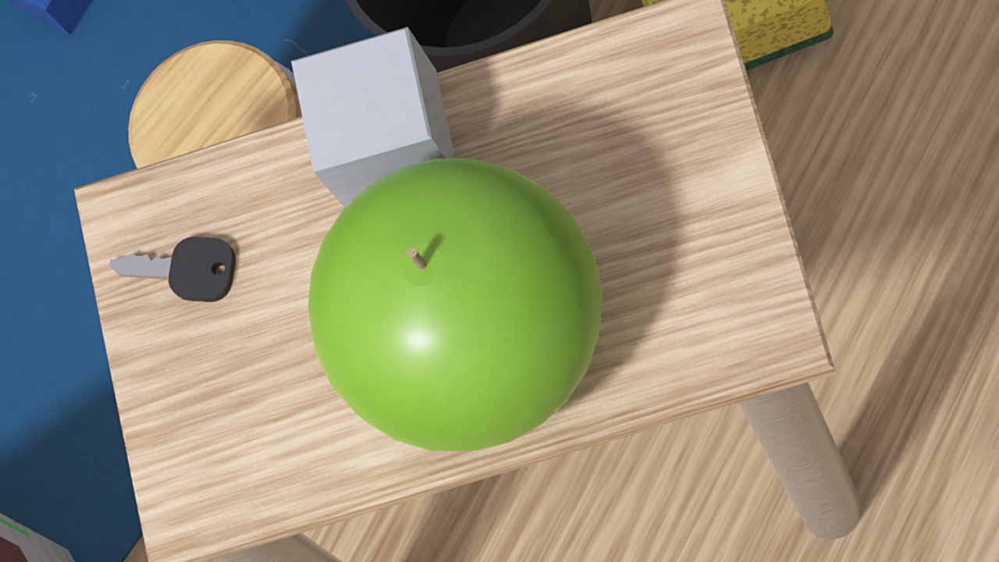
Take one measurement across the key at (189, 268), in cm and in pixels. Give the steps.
True span: about 3.7 cm
Edge pixels: (109, 264), (233, 271)
Apparent span = sqrt((233 - 109)^2 + (271 - 264)^2) = 124 px
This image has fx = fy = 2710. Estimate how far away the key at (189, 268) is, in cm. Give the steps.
Depth = focal length * true span / apparent span = 2710 * 3.7 / 124 = 80.9 cm
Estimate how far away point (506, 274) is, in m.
0.679
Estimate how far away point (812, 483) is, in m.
0.838
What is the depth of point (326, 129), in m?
0.738
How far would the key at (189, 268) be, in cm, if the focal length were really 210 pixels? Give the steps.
Depth = focal length * true span / apparent span = 210 * 3.7 / 124 = 6.3 cm
